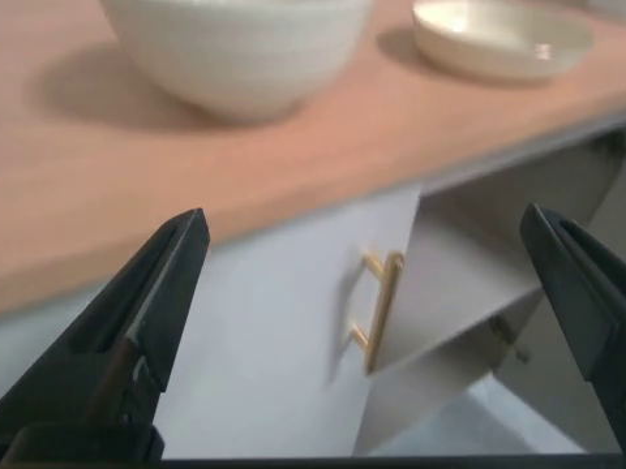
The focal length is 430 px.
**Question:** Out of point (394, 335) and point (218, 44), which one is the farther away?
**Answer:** Probably point (394, 335).

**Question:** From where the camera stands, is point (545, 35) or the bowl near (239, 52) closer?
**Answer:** The bowl near (239, 52) is closer to the camera.

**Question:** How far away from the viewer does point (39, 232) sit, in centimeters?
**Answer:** It's roughly 15.1 cm from the lens.

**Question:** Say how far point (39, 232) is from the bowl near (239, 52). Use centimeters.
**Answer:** I'd say 10.5 cm.

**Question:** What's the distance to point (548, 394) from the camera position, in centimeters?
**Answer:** Somewhere near 71.2 cm.

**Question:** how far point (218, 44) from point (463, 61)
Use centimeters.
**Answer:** Best guess: 18.1 cm.

